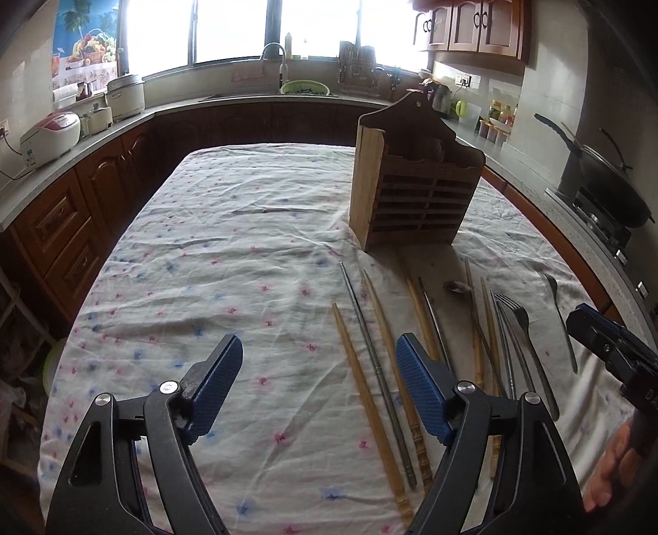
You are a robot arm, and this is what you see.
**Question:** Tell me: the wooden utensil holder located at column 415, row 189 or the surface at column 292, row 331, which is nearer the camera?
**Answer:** The surface at column 292, row 331 is in front.

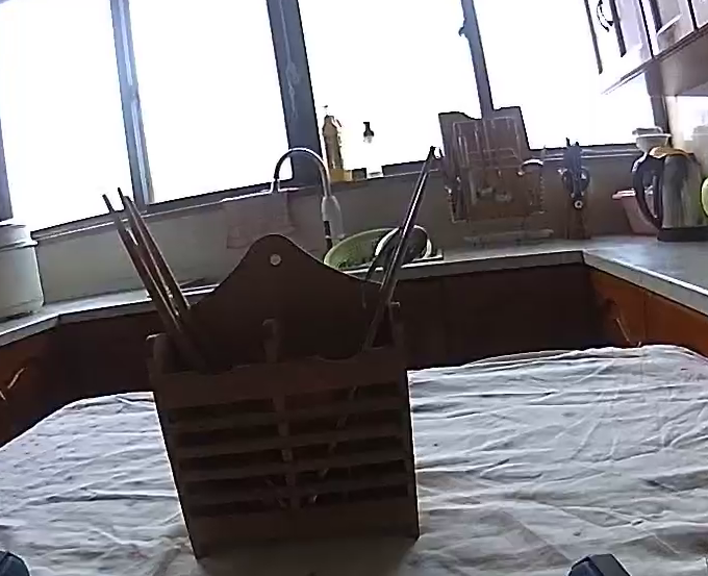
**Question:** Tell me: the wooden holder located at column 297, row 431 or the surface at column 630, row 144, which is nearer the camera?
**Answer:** The wooden holder located at column 297, row 431 is in front.

